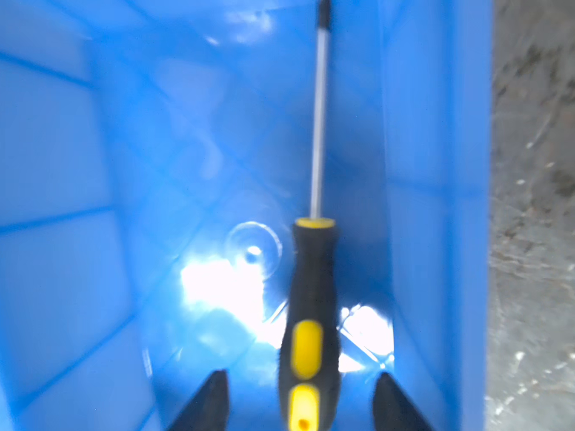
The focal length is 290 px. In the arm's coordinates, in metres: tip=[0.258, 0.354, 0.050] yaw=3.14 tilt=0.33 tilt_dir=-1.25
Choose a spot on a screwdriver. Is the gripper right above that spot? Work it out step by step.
Screwdriver: pixel (310, 318)
Where the gripper would land: (302, 368)
Gap right in the image ~ 0.002 m
Gap up in the image ~ 0.015 m
Image right, in the arm's axes = (cos(yaw), sin(yaw)) = (cos(3.14), sin(3.14)) = (-1.000, 0.002)
Image up, in the arm's axes = (-sin(yaw), cos(yaw)) = (-0.002, -1.000)
Move = gap right * image right + gap up * image up = 0.002 * (-1.000, 0.002) + 0.015 * (-0.002, -1.000) = (-0.002, -0.015) m
Target = tip + move = (0.258, 0.354) + (-0.002, -0.015) = (0.256, 0.339) m
Distance to move = sqrt((-0.002)**2 + (-0.015)**2) = 0.015 m
Lined up (within 0.02 m)? 0.015 < 0.02, so yes
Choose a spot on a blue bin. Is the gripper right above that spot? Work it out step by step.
Blue bin: pixel (33, 150)
Where the gripper would land: (302, 368)
Gap right in the image ~ -0.087 m
Gap up in the image ~ 0.072 m
Image right, in the arm's axes = (cos(yaw), sin(yaw)) = (cos(3.14), sin(3.14)) = (-1.000, 0.002)
Image up, in the arm's axes = (-sin(yaw), cos(yaw)) = (-0.002, -1.000)
Move = gap right * image right + gap up * image up = -0.087 * (-1.000, 0.002) + 0.072 * (-0.002, -1.000) = (0.087, -0.072) m
Target = tip + move = (0.258, 0.354) + (0.087, -0.072) = (0.345, 0.282) m
Distance to move = sqrt(0.087**2 + (-0.072)**2) = 0.113 m
Lined up (within 0.02 m)? 0.113 >= 0.02, so no
